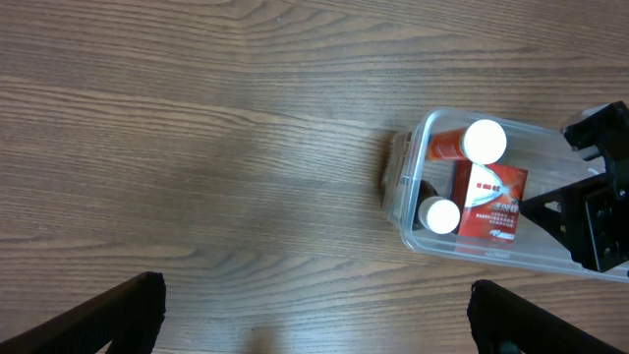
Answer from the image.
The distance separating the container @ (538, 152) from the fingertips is 422 millimetres.
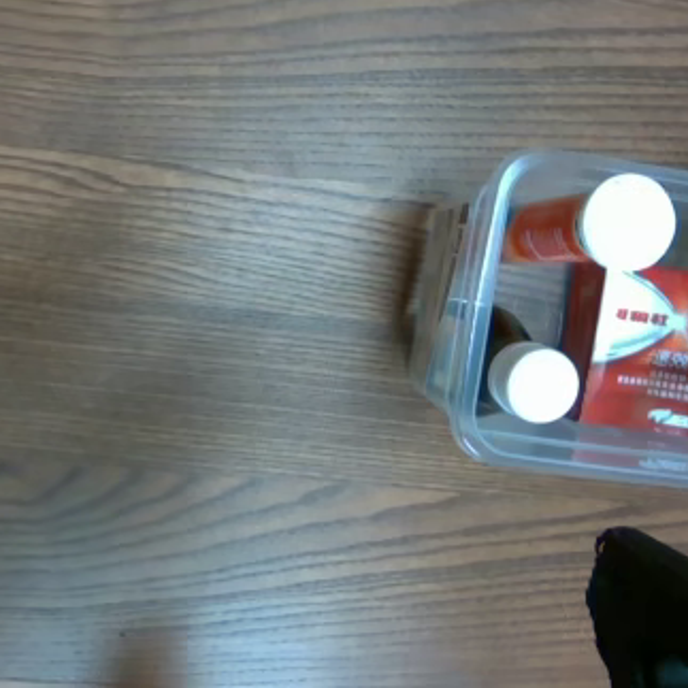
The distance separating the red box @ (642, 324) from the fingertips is 327 millimetres.
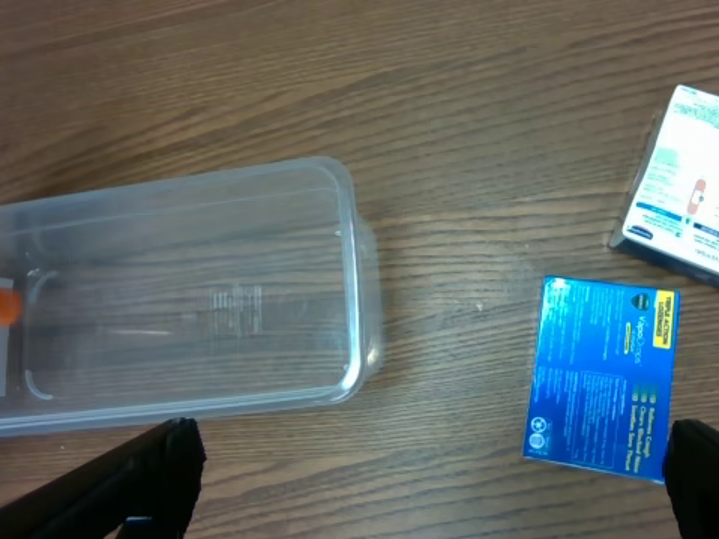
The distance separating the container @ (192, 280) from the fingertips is 334 millimetres.
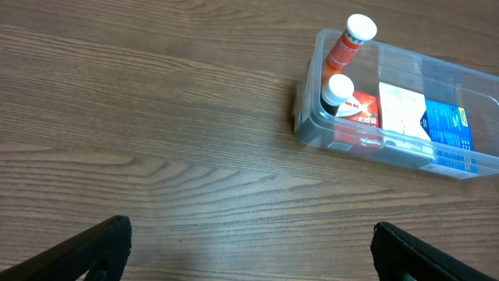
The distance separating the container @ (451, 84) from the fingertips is 423 millimetres.
